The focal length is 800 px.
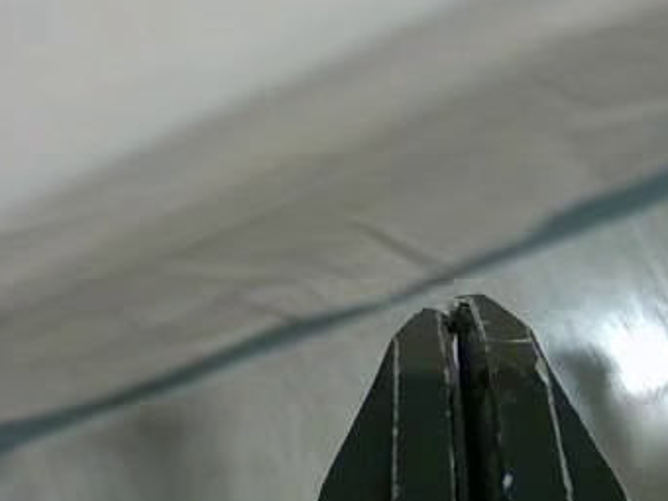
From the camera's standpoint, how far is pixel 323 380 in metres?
0.692

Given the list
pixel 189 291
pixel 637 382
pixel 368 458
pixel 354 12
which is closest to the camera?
pixel 368 458

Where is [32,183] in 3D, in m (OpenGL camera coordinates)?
(-0.108, 0.024, -0.300)

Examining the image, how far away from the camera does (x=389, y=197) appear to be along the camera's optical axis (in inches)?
14.81

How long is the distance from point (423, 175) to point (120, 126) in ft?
0.448

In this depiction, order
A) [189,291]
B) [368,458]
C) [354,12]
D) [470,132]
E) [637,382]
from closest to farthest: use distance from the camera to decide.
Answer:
[368,458] → [354,12] → [470,132] → [189,291] → [637,382]

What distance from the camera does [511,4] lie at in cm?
28.7

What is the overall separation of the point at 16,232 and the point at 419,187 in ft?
0.567

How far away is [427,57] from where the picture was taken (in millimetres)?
293

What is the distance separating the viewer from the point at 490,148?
361 millimetres

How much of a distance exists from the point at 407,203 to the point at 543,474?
1.051 feet

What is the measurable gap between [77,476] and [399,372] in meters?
0.686

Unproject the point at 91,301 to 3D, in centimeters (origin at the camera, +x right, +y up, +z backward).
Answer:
(-11.0, -2.4, -37.9)

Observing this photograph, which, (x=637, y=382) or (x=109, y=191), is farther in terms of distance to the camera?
(x=637, y=382)

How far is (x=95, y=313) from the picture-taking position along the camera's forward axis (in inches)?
15.46

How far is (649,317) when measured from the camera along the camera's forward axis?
0.657 meters

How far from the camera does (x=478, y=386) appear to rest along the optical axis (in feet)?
0.275

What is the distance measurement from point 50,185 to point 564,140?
233 millimetres

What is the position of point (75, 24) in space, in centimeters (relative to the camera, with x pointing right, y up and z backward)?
(-9.5, 8.4, -30.7)

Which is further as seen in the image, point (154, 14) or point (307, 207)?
point (307, 207)

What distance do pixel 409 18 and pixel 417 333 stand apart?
0.214m

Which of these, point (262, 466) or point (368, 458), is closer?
point (368, 458)

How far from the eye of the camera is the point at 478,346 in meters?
0.088
